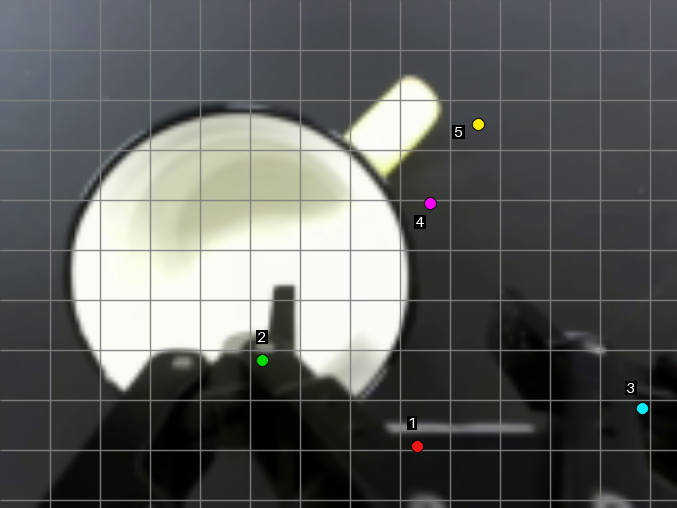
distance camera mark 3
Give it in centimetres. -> about 11.7 centimetres
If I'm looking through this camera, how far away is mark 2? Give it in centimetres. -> about 11.5 centimetres
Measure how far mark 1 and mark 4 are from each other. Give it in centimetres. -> about 15.0 centimetres
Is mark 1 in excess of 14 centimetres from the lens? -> no
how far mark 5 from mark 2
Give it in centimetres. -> about 15.0 centimetres
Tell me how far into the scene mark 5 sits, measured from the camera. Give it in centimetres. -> about 22.0 centimetres
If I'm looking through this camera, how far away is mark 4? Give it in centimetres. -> about 22.4 centimetres
